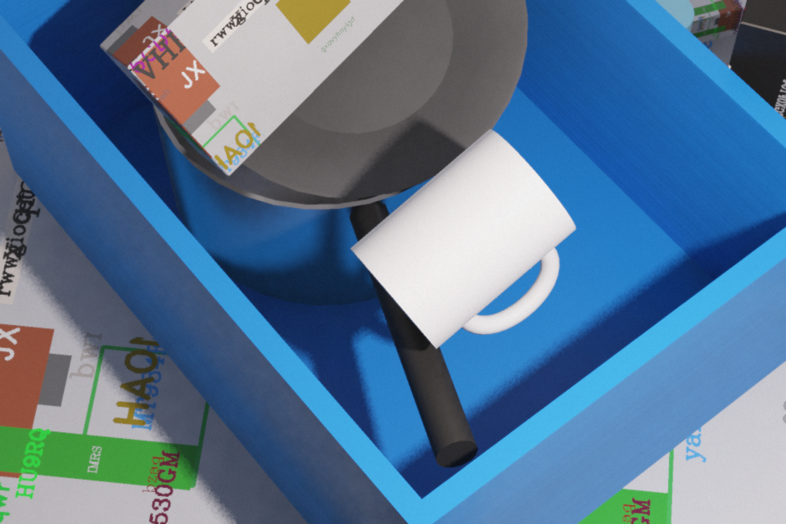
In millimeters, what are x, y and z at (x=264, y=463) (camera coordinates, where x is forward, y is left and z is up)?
(1060, 73, -114)

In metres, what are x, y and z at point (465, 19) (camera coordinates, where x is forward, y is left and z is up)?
(1.063, -0.041, 0.138)

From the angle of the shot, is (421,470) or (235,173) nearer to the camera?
(421,470)

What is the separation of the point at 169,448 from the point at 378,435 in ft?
0.40

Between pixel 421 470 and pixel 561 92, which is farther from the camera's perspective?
pixel 561 92

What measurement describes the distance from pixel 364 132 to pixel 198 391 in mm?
184

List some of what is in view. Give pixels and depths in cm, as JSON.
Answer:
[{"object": "mug", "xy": [469, 242], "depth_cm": 90.9}]

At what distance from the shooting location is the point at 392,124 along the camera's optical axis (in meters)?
1.06

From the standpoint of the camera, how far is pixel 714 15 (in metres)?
1.20

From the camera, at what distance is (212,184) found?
1.04 metres

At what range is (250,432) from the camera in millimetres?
1045

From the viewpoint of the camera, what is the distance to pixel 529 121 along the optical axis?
3.909ft

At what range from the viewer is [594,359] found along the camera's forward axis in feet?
3.63

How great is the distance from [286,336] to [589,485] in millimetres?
211

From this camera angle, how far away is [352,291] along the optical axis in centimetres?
111.2

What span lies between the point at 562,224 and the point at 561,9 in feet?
0.71

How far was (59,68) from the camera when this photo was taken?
43.70 inches

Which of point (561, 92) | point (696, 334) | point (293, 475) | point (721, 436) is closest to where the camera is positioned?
point (696, 334)
